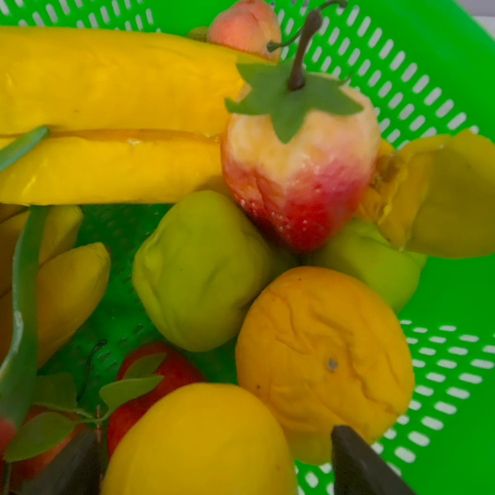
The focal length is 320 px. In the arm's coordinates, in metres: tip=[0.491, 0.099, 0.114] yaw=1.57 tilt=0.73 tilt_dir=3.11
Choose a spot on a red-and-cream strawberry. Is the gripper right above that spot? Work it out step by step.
Red-and-cream strawberry: at (302, 176)
Going straight down, the gripper lands at: (208, 443)
Error right in the picture ≈ 0.030 m
Error up in the picture ≈ 0.075 m
Picture right, in the arm's axes = (cos(yaw), sin(yaw)) = (cos(1.57), sin(1.57)) = (0.001, 1.000)
Picture up, in the arm's axes = (-sin(yaw), cos(yaw)) = (-1.000, 0.001)
Move = error right * picture right + error up * picture up = 0.030 * (0.001, 1.000) + 0.075 * (-1.000, 0.001) = (-0.075, 0.030) m
New position = tip + move = (0.491, 0.099) + (-0.075, 0.030) = (0.416, 0.129) m
Distance to move = sqrt((-0.075)^2 + 0.030^2) = 0.081 m
Lined up (within 0.02 m)? 0.081 >= 0.02, so no
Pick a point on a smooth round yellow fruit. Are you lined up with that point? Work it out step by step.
Smooth round yellow fruit: at (196, 478)
Going straight down, the gripper lands at: (208, 443)
Error right in the picture ≈ -0.003 m
Error up in the picture ≈ -0.002 m
Picture right, in the arm's axes = (cos(yaw), sin(yaw)) = (cos(1.57), sin(1.57)) = (0.001, 1.000)
Picture up, in the arm's axes = (-sin(yaw), cos(yaw)) = (-1.000, 0.001)
Move = error right * picture right + error up * picture up = -0.003 * (0.001, 1.000) + (-0.002) * (-1.000, 0.001) = (0.002, -0.003) m
New position = tip + move = (0.491, 0.099) + (0.002, -0.003) = (0.493, 0.096) m
Distance to move = sqrt(0.002^2 + (-0.003)^2) = 0.004 m
Lined up (within 0.02 m)? 0.004 < 0.02, so yes
